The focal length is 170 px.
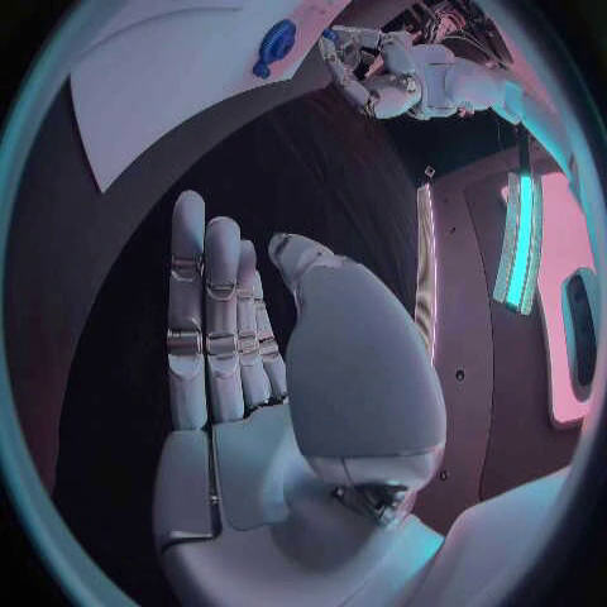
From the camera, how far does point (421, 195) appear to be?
7.316 feet

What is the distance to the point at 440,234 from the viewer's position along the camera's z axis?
179.2 cm

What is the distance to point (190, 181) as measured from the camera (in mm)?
206
